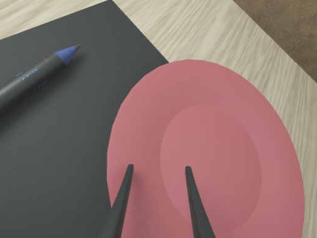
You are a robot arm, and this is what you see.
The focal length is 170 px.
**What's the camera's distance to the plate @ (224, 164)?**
7.0 inches from the camera.

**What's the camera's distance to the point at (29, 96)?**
5.1 inches from the camera.

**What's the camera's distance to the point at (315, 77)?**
15.8 inches from the camera.

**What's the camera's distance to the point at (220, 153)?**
7.1 inches from the camera.

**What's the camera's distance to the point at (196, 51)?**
8.9 inches from the camera.

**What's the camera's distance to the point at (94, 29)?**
6.8 inches from the camera.

